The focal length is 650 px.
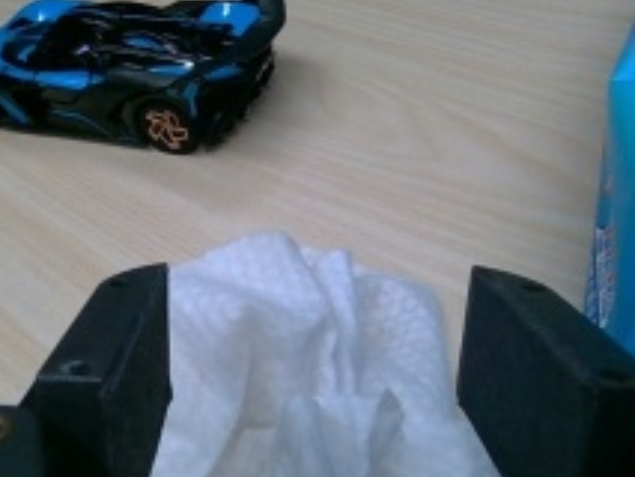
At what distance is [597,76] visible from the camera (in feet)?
0.802

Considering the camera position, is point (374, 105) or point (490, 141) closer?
point (490, 141)

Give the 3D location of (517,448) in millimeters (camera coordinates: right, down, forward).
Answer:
(25, 27, 85)

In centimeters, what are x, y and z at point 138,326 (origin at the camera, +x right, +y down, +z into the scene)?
(-2.3, 1.1, 8.0)

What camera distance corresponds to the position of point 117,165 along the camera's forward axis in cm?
23.0

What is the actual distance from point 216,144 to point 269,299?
9.9 centimetres

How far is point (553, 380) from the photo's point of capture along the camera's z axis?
7.7cm

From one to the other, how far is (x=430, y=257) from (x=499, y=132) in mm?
63

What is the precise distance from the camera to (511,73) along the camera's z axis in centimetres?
25.0

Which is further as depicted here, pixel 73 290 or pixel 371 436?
pixel 73 290

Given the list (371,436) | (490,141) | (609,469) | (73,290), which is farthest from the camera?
(490,141)

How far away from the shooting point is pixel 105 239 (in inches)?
7.98

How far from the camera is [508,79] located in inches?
9.78

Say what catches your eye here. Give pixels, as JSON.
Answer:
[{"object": "wipe", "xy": [314, 400]}]

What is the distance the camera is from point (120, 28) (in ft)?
0.797

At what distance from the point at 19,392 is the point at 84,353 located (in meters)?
0.109

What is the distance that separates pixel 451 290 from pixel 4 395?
0.123 meters

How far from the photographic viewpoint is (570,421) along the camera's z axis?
0.074 m
